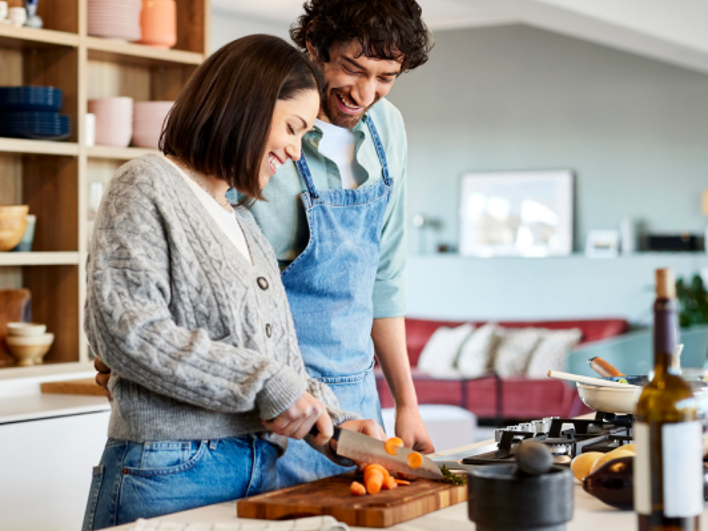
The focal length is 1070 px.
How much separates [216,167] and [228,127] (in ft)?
0.21

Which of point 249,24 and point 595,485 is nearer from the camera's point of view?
point 595,485

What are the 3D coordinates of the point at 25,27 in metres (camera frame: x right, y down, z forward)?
(-0.99, -0.72, 3.19)

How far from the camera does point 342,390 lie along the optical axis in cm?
197

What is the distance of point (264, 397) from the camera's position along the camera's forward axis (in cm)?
144

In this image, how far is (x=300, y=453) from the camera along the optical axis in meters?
1.69

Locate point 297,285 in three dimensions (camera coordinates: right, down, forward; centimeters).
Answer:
(-10, 4, 194)

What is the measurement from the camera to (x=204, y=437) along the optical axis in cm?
152

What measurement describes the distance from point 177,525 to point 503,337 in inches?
260

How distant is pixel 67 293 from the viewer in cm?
339

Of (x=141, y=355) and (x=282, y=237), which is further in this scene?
(x=282, y=237)

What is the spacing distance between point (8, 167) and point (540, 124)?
19.5 feet

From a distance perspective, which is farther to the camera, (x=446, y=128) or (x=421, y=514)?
(x=446, y=128)

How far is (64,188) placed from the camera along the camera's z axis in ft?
11.0

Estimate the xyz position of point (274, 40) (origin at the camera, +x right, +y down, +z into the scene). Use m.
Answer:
(-0.12, -0.35, 1.66)

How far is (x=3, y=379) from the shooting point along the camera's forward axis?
125 inches

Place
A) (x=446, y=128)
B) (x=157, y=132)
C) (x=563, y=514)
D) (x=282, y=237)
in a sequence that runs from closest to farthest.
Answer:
1. (x=563, y=514)
2. (x=282, y=237)
3. (x=157, y=132)
4. (x=446, y=128)

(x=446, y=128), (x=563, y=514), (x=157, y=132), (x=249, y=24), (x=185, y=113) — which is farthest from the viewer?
(x=446, y=128)

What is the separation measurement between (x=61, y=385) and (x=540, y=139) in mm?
6089

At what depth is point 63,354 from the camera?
11.2 feet

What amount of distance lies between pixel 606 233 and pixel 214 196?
7006 millimetres

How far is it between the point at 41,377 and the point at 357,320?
1619 millimetres

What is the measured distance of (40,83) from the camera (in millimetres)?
3371
